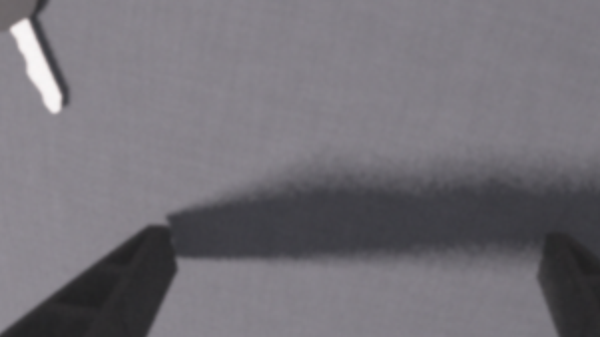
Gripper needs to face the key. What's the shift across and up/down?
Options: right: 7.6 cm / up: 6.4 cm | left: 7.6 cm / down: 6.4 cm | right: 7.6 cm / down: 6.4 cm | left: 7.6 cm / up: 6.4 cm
left: 7.6 cm / up: 6.4 cm
